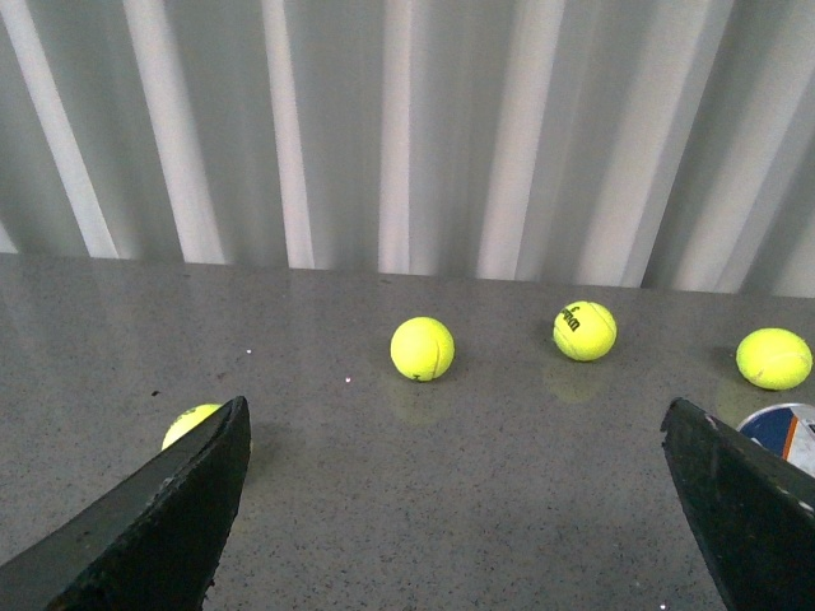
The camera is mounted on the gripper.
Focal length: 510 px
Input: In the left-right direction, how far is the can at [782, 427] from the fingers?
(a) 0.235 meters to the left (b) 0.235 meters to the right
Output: (b)
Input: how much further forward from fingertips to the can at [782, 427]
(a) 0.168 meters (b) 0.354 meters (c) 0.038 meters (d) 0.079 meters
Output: (a)
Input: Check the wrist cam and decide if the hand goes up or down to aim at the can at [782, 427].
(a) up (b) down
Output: (b)
